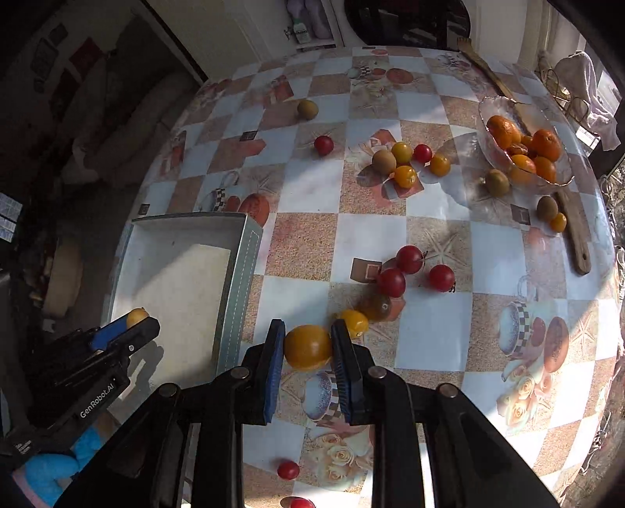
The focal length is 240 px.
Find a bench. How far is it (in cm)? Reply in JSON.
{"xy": [430, 234], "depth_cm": 19.2}
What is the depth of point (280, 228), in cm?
23.7
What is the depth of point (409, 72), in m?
0.25
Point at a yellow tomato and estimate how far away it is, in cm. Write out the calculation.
Position in the image: (307, 347)
Edges: (306, 324), (309, 371)
Span in pixels = sqrt((309 - 306)**2 + (371 - 324)**2) = 47 px
Real span ~ 2.3 cm
Depth = focal length * real span / span in pixels = 240 * 2.3 / 47 = 11.7 cm
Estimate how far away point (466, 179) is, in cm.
19.2
